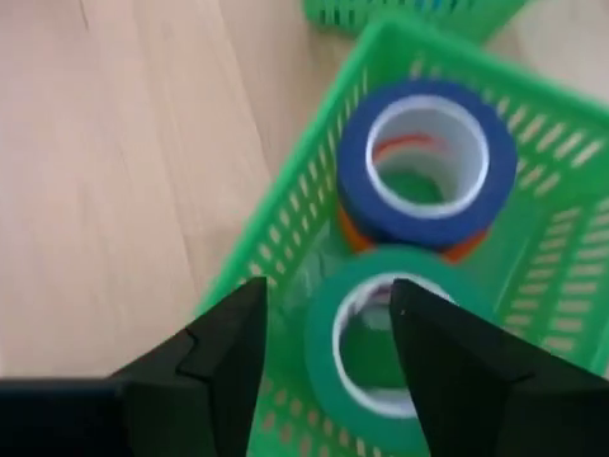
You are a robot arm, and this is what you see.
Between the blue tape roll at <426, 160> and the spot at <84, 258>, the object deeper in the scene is the spot at <84, 258>.
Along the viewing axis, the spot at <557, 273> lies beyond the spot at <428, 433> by 7.4 cm.
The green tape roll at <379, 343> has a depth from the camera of 17.1 cm.
